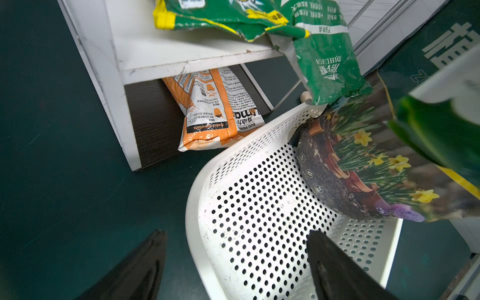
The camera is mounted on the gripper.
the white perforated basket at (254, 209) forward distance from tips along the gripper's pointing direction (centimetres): 13.6
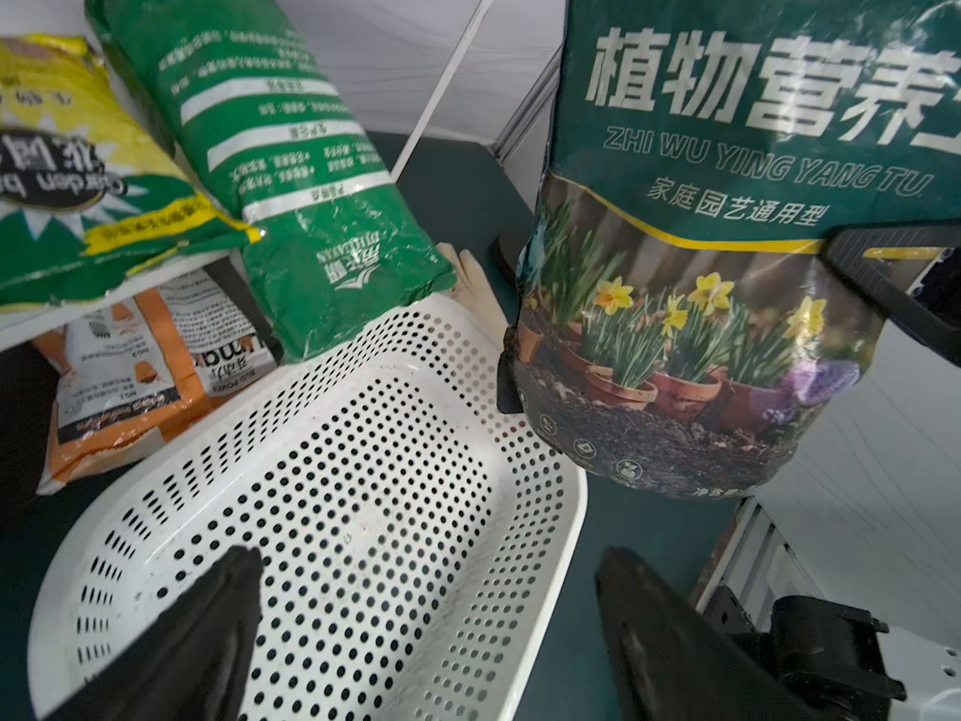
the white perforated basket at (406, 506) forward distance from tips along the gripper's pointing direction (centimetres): 20.3
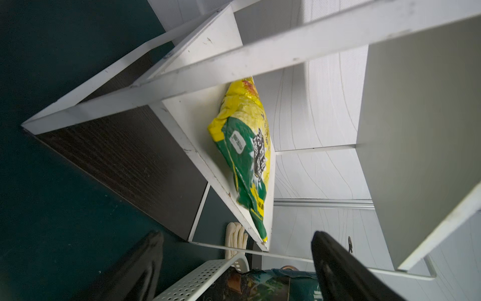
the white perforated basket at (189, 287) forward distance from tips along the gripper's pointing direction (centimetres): 7.7
